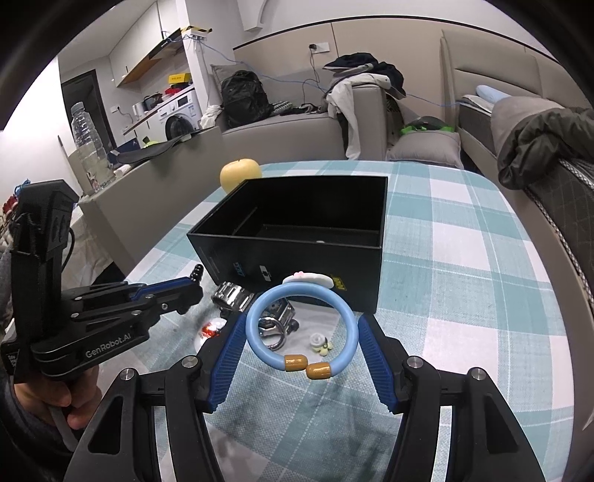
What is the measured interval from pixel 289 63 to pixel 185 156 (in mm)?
1767

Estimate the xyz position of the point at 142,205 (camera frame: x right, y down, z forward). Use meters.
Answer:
(-0.319, -0.102, 0.361)

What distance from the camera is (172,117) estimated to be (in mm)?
1616

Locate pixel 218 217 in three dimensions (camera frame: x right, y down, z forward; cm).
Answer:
(-9.2, -4.3, 23.3)

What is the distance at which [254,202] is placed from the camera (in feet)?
0.94

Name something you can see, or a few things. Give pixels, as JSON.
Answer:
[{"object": "light blue bangle", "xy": [297, 326]}]

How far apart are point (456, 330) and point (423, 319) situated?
0.108 feet

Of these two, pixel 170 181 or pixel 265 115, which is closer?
pixel 170 181

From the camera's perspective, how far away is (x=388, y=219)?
0.920 feet

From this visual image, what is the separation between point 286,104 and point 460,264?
1894 millimetres

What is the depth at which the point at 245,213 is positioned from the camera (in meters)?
0.28

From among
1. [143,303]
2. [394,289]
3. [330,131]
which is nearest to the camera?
[143,303]

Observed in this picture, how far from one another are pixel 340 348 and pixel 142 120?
3145 mm

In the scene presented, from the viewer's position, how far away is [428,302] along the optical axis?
7.08 inches

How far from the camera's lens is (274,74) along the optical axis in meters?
1.55

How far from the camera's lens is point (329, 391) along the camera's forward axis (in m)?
0.14

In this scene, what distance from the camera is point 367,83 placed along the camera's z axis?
0.95 meters

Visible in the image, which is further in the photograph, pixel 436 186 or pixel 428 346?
pixel 436 186
